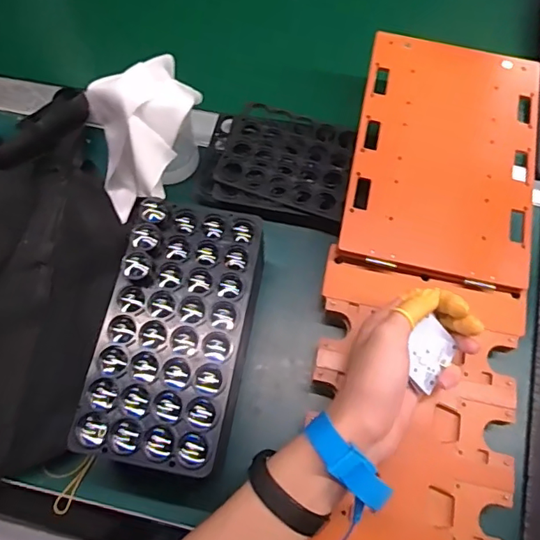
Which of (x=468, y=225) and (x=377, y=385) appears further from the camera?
(x=468, y=225)

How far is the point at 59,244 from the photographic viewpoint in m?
0.470

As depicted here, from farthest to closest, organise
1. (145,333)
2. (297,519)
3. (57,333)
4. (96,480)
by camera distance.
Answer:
1. (57,333)
2. (96,480)
3. (145,333)
4. (297,519)

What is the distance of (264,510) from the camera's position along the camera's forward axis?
33.6cm

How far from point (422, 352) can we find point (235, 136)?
0.269 metres

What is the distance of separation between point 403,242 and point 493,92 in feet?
0.584

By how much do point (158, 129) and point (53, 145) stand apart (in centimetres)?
13.9

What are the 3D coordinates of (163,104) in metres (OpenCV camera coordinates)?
(-0.087, -0.136, 0.414)

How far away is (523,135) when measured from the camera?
1.538ft

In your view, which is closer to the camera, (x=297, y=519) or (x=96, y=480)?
(x=297, y=519)

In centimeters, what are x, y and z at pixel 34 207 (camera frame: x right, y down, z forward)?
(-22.0, -5.9, 47.1)

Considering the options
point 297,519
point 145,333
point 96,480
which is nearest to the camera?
point 297,519

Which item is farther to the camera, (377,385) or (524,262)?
(524,262)

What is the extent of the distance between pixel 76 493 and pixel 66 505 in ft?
0.046

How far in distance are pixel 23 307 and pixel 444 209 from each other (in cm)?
38.0

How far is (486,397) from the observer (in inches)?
16.08

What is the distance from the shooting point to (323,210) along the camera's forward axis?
1.593ft

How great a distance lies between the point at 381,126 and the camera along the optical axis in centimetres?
46.6

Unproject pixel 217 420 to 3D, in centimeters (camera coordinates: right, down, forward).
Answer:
(-3.6, 10.4, 35.3)

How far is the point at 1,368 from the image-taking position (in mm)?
431

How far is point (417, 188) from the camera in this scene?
45.0cm

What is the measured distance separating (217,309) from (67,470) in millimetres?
188

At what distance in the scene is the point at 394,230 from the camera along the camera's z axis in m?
0.439
